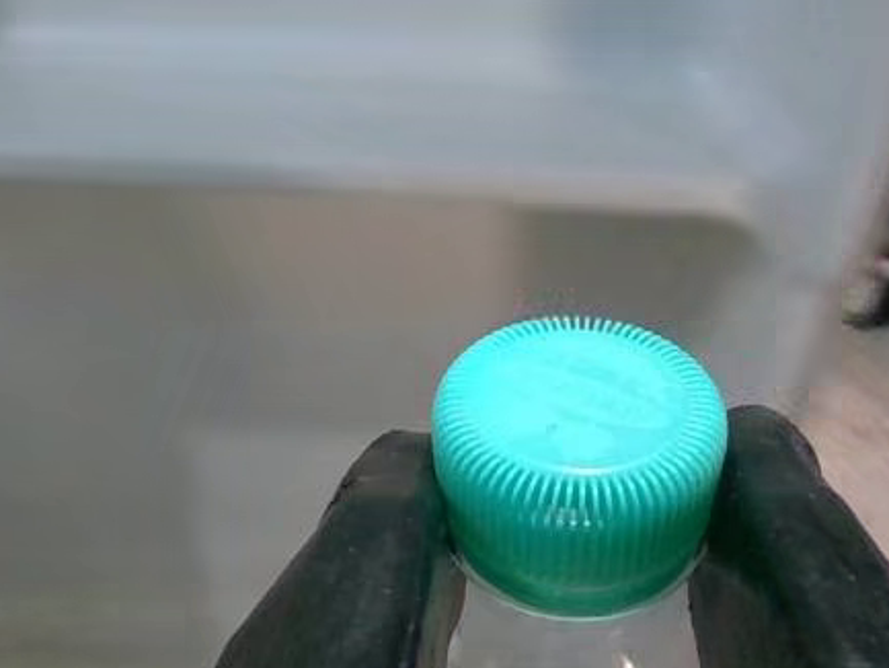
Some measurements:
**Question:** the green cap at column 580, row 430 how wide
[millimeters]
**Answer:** approx. 28 millimeters

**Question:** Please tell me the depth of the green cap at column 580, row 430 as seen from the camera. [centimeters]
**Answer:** approx. 8.2 centimeters

